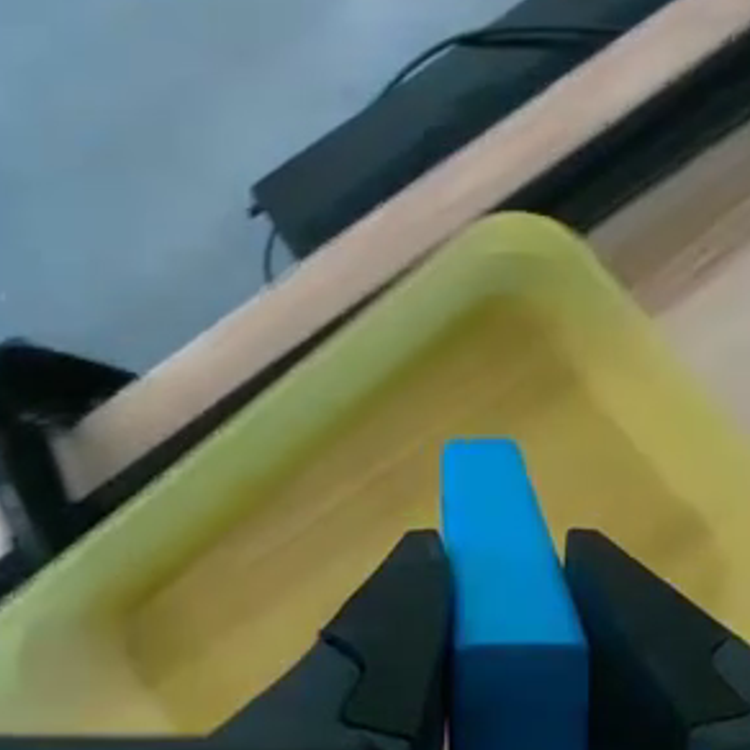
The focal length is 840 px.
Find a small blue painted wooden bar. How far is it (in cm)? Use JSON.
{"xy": [507, 633], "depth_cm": 7.9}
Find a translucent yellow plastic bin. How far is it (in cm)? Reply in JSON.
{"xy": [245, 517], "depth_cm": 25.7}
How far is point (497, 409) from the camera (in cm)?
25.4
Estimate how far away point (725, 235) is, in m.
0.252
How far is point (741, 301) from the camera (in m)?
0.250
